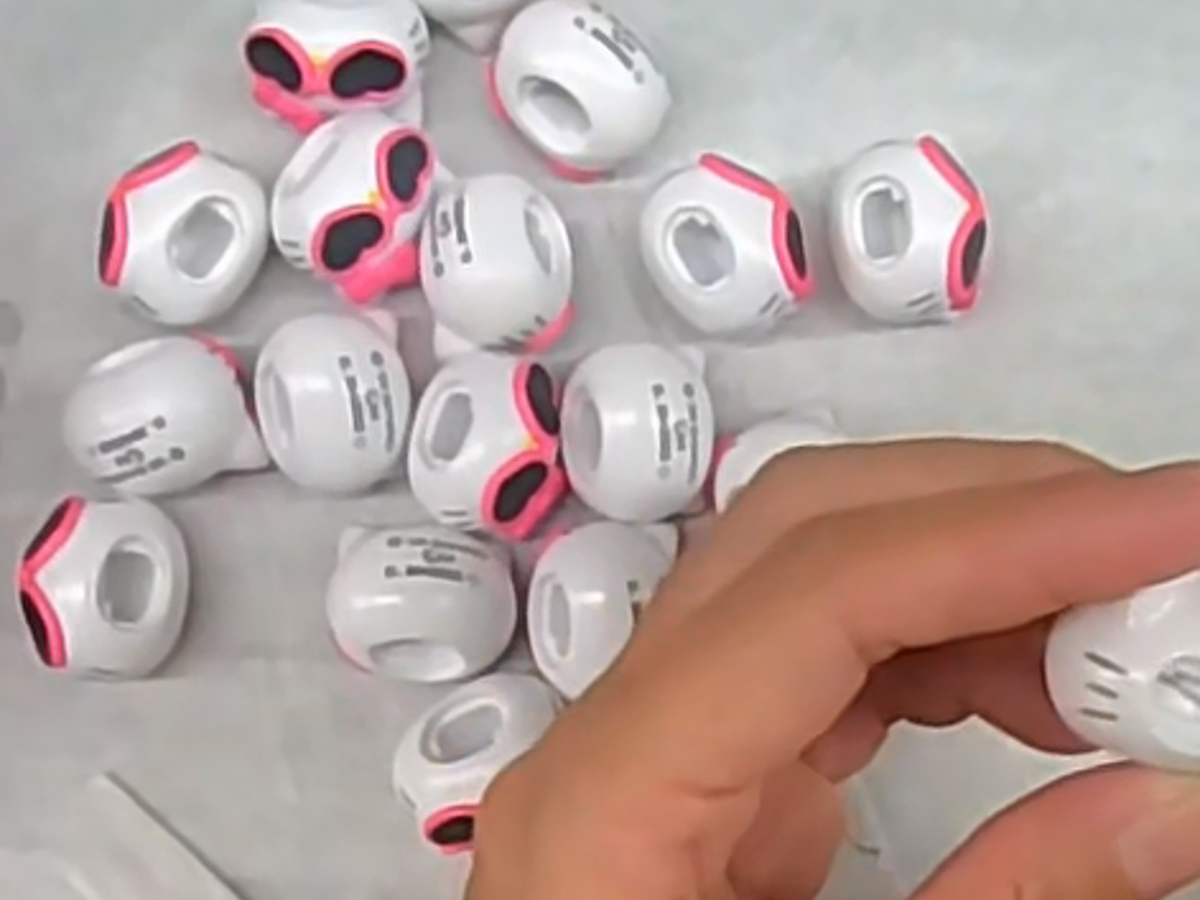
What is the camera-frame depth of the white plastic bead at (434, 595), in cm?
22.2
